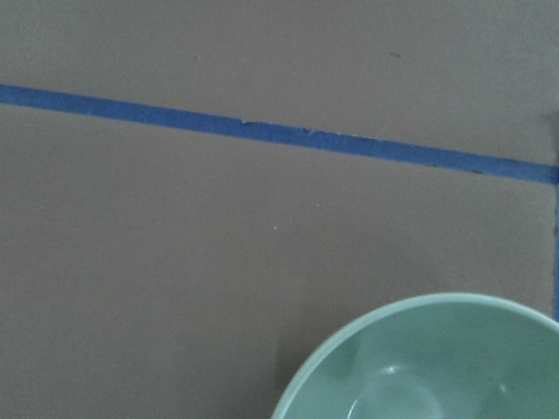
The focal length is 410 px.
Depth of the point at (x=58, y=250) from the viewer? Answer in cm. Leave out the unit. 19.0
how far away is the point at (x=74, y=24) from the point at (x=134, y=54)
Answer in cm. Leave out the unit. 3.5
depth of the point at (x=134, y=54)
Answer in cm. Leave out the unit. 20.5
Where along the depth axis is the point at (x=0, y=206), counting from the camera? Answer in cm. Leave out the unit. 19.1
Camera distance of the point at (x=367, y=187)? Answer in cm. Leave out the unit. 20.1
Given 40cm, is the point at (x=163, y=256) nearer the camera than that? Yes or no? yes
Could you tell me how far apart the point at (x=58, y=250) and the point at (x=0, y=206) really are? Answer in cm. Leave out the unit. 3.5
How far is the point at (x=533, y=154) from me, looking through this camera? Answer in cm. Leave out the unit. 20.7
